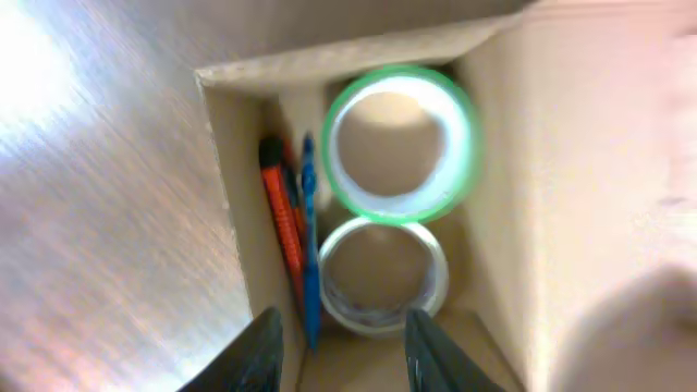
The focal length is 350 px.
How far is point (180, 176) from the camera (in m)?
0.260
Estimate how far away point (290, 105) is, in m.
0.248
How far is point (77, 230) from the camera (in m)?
0.271
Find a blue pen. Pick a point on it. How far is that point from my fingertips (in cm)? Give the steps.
Where the fingertips would meet: pixel (344, 324), depth ~ 9.5 cm
Blue pen: pixel (308, 179), depth ~ 25.1 cm
Forward = object depth - fingertip depth = 25.1 - 9.5 = 15.6 cm
Right of the fingertips ~ -2.6 cm
Down from the fingertips ~ -4.6 cm
Total distance = sqrt(forward**2 + right**2 + down**2) = sqrt(15.6**2 + (-2.6)**2 + (-4.6)**2) = 16.5 cm
